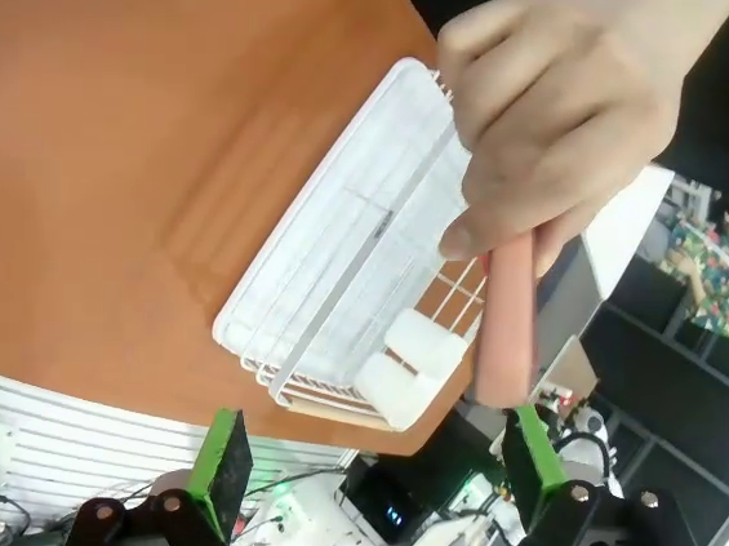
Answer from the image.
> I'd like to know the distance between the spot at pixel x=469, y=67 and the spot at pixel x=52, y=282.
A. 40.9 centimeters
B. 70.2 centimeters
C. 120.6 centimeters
A.
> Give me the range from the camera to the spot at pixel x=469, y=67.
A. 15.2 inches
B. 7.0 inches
B.
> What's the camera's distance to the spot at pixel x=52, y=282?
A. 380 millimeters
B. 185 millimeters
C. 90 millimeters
A.
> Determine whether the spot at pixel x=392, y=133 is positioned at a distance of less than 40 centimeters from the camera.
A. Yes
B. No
B.
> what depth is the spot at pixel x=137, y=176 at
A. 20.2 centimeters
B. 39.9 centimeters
B.
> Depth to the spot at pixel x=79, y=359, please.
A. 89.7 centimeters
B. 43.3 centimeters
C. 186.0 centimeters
B.
